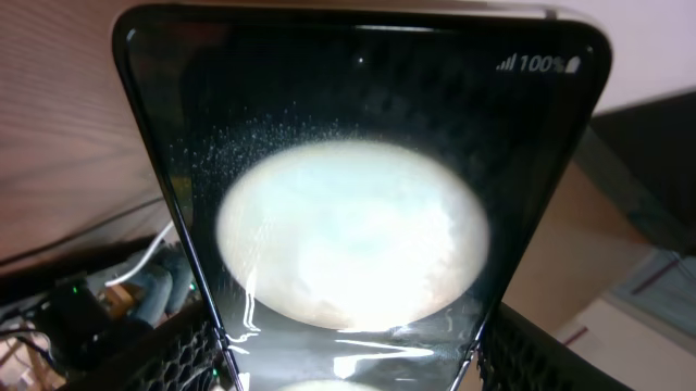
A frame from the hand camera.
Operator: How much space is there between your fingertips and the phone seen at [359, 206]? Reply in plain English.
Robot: Straight-line range from the fingertips to the phone seen at [359, 206]: 1.6 in.
